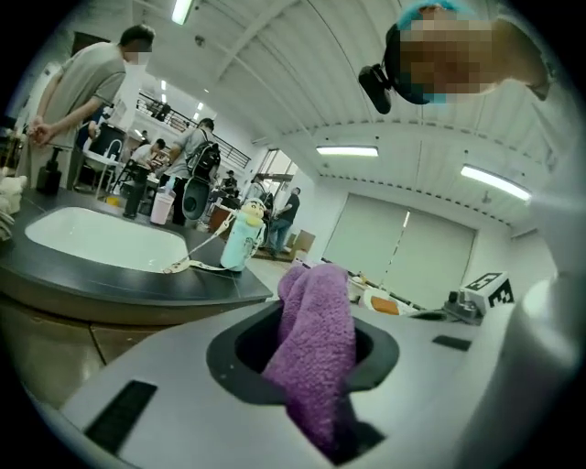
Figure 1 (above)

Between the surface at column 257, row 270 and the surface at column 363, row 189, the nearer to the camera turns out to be the surface at column 257, row 270.
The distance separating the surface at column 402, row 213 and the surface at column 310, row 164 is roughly 284 centimetres.
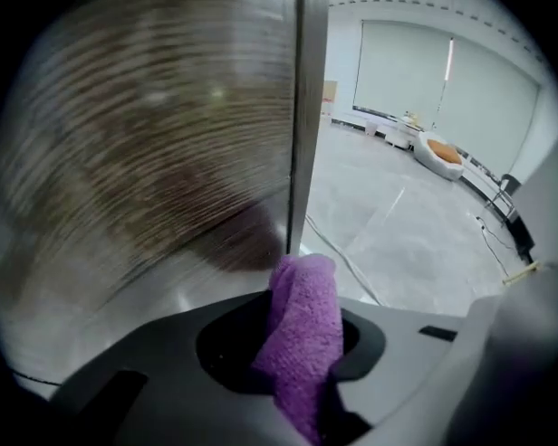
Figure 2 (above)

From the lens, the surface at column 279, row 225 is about 10 centimetres away.
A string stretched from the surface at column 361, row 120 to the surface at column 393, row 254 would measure 320 centimetres.
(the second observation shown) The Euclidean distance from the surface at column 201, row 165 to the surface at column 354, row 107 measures 376 centimetres.
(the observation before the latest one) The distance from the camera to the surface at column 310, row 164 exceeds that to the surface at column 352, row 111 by 228 centimetres.
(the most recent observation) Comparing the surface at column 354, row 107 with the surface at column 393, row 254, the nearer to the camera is the surface at column 393, row 254.
